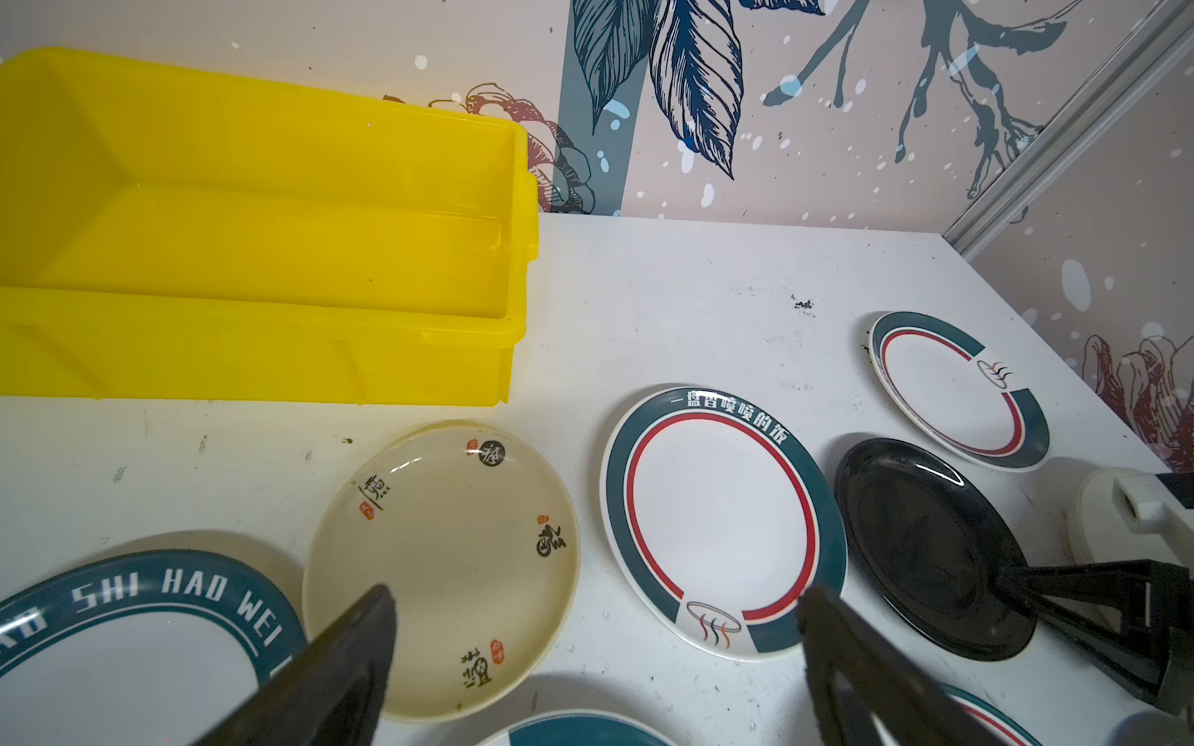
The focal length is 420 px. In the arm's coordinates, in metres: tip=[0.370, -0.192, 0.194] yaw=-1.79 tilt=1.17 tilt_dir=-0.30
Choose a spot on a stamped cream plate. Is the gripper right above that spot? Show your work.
Stamped cream plate: at (449, 521)
Going straight down, the gripper lands at: (523, 687)
Offset right in the picture ≈ -0.056 m
Offset up in the picture ≈ 0.080 m
Picture right, in the arm's axes = (cos(yaw), sin(yaw)) = (cos(-1.79), sin(-1.79)) = (-0.217, -0.976)
Picture up, in the arm's axes = (-sin(yaw), cos(yaw)) = (0.976, -0.217)
Move = offset right × picture right + offset up × picture up = -0.056 × (-0.217, -0.976) + 0.080 × (0.976, -0.217) = (0.090, 0.037) m
Goal = tip + move = (0.370, -0.192) + (0.090, 0.037) = (0.460, -0.155) m
Distance to move = √(0.090² + 0.037²) = 0.097 m
Lined up (within 0.02 m)? 0.097 ≥ 0.02, so no
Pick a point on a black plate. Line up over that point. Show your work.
Black plate: at (930, 539)
Going straight down, the gripper lands at: (523, 687)
Offset right in the picture ≈ 0.307 m
Offset up in the picture ≈ 0.090 m
Picture right, in the arm's axes = (cos(yaw), sin(yaw)) = (cos(-1.79), sin(-1.79)) = (-0.217, -0.976)
Picture up, in the arm's axes = (-sin(yaw), cos(yaw)) = (0.976, -0.217)
Move = offset right × picture right + offset up × picture up = 0.307 × (-0.217, -0.976) + 0.090 × (0.976, -0.217) = (0.021, -0.319) m
Goal = tip + move = (0.370, -0.192) + (0.021, -0.319) = (0.391, -0.511) m
Distance to move = √(0.021² + (-0.319)²) = 0.320 m
Lined up already (within 0.02 m)? 0.320 ≥ 0.02, so no
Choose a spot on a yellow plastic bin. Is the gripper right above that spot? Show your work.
Yellow plastic bin: at (259, 239)
Going straight down, the gripper lands at: (523, 687)
Offset right in the picture ≈ -0.261 m
Offset up in the picture ≈ 0.293 m
Picture right, in the arm's axes = (cos(yaw), sin(yaw)) = (cos(-1.79), sin(-1.79)) = (-0.217, -0.976)
Picture up, in the arm's axes = (-sin(yaw), cos(yaw)) = (0.976, -0.217)
Move = offset right × picture right + offset up × picture up = -0.261 × (-0.217, -0.976) + 0.293 × (0.976, -0.217) = (0.343, 0.191) m
Goal = tip + move = (0.370, -0.192) + (0.343, 0.191) = (0.713, -0.001) m
Distance to move = √(0.343² + 0.191²) = 0.393 m
Lined up (within 0.02 m)? 0.393 ≥ 0.02, so no
